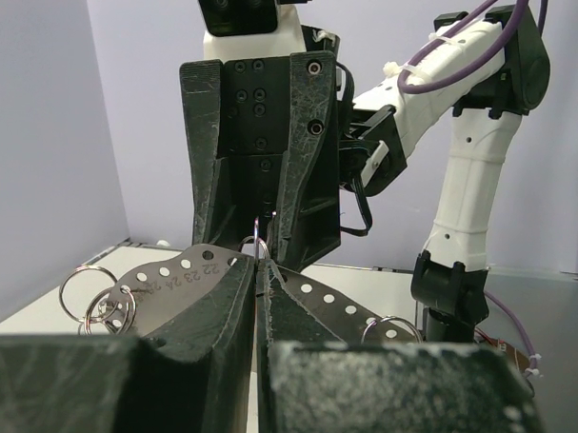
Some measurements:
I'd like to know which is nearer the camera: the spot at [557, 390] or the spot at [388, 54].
the spot at [557, 390]
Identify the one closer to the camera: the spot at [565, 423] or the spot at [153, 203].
the spot at [565, 423]
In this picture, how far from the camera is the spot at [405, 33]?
~73.7 cm
